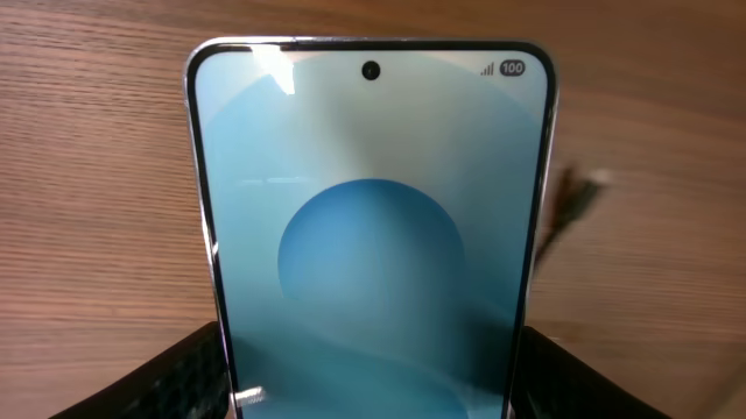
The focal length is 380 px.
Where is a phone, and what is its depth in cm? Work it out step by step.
Position in the image: (371, 139)
Edges: (203, 227), (534, 228)
Apparent size = sqrt((534 - 203)**2 + (228 - 227)**2) = 331 px
Physical size ~ 7.0 cm
Depth = focal length * physical size / apparent size = 380 * 7.0 / 331 = 8.0 cm
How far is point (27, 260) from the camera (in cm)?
17.0
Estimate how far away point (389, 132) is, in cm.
7.4
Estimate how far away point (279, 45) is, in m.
0.070
